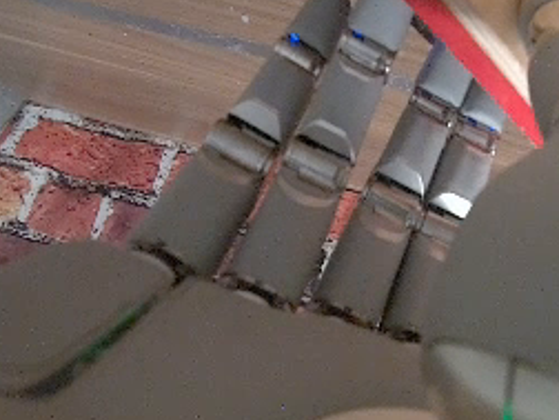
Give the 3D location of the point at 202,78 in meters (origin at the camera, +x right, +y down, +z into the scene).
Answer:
(-0.059, -0.102, 0.438)

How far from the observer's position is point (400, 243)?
11.4 cm

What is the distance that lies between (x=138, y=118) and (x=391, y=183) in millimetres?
539

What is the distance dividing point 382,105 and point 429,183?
250 millimetres

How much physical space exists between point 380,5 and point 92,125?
637 mm

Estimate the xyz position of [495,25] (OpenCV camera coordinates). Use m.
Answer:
(0.046, -0.037, 0.097)

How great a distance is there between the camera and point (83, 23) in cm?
42.8

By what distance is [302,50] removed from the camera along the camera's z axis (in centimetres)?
11.9

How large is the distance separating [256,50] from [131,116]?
0.298m

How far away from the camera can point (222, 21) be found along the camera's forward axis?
33.9 centimetres

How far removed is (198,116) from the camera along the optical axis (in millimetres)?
533

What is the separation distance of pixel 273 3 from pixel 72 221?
46.1 cm

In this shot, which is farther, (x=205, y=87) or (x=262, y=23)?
(x=205, y=87)

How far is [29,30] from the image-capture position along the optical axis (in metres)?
0.486

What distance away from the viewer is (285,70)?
0.116 meters

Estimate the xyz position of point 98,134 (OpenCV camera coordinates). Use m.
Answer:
(-0.215, -0.089, 0.692)

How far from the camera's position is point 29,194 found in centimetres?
69.2

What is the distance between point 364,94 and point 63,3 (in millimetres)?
364

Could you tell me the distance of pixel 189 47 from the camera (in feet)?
1.300
